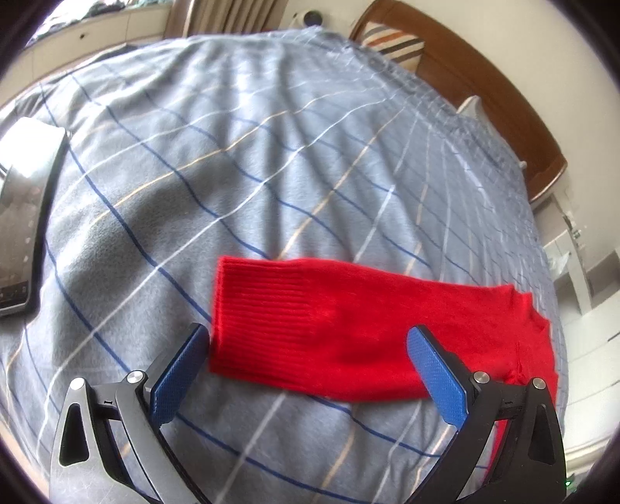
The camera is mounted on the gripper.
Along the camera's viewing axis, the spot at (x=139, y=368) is 82 mm out.
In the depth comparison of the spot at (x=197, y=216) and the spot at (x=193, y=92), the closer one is the spot at (x=197, y=216).
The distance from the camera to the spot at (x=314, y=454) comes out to 94 mm.
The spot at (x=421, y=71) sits 1042 mm from the camera.
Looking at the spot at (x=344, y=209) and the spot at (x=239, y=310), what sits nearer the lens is the spot at (x=239, y=310).
